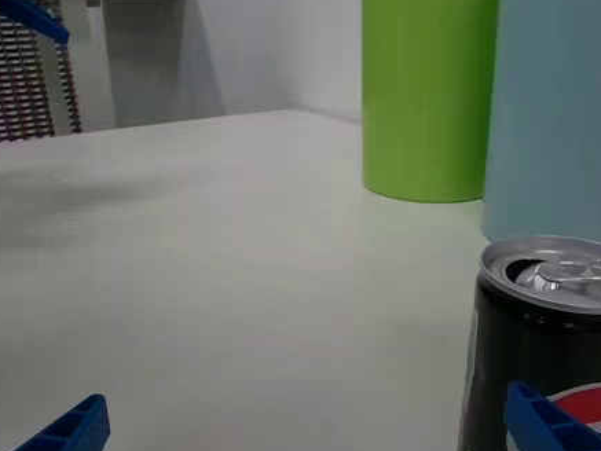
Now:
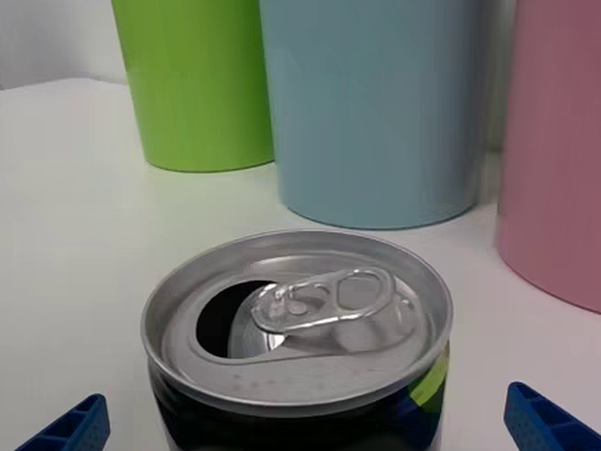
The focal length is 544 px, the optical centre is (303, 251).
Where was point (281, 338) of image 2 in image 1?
[555, 285]
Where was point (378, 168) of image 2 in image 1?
[580, 214]
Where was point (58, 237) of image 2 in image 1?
[302, 235]
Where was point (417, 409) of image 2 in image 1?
out of view
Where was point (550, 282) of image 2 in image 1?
out of view
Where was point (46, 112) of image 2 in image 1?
[273, 136]
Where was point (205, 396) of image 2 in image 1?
[527, 298]
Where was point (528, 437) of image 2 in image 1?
out of view
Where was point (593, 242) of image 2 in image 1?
out of view
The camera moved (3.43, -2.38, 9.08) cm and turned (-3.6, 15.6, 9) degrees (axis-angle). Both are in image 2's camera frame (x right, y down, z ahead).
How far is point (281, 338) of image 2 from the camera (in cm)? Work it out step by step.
Match in image 1: (555, 285)
Lens distortion: small
Corrected for the turn = (555, 285) rotated by (3.6, -15.6, -9) degrees = (392, 224)
Shift in y = 224 - 338 = -114 px
Pixels from centre = 224 - 251 = -27 px
Depth = (focal length × move down - pixels from centre × move ahead) / shift = (544 × (-2.38) - (-27) × 9.08) / (-114) = (-1294.72 - (-245.16)) / (-114) = -1049.56 / (-114) = 9.2 cm
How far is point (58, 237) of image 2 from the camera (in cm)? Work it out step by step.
Match in image 1: (302, 235)
Lens distortion: small
Corrected for the turn = (302, 235) rotated by (3.6, -15.6, -9) degrees = (145, 212)
Shift in x = 145 - 58 = 87 px
Pixels from centre = 145 - 303 = -158 px
Depth = (focal length × move right - pixels from centre × move ahead) / shift = (544 × 3.43 - (-158) × 9.08) / 87 = (1865.92 - (-1434.64)) / 87 = 3300.56 / 87 = 37.9 cm
